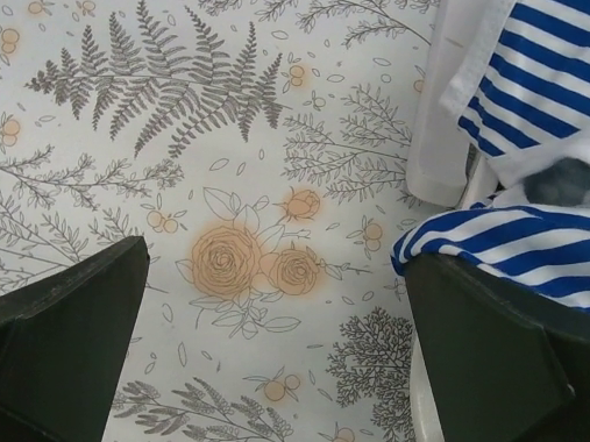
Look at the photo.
How far is the broad-striped garment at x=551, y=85 from where the fingertips are?
approximately 120 mm
